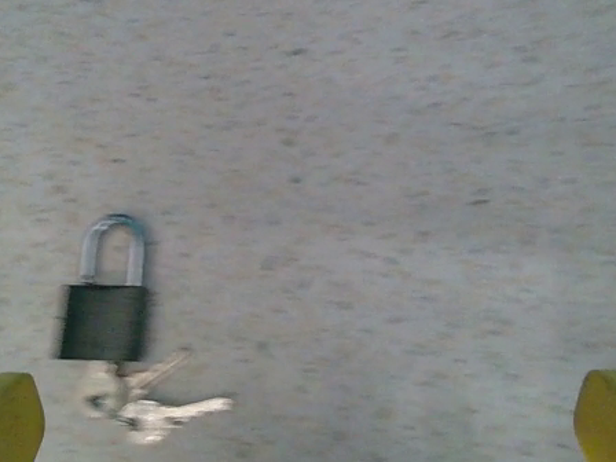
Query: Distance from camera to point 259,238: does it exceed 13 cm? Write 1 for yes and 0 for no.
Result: 1
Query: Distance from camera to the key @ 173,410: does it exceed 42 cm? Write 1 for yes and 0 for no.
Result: 0
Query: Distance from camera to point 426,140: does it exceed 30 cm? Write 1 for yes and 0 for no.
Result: 0
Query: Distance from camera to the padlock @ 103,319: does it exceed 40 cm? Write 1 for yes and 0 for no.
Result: 0
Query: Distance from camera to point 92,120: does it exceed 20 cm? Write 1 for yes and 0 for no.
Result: 1
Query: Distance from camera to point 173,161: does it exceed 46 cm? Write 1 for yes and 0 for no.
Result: 0
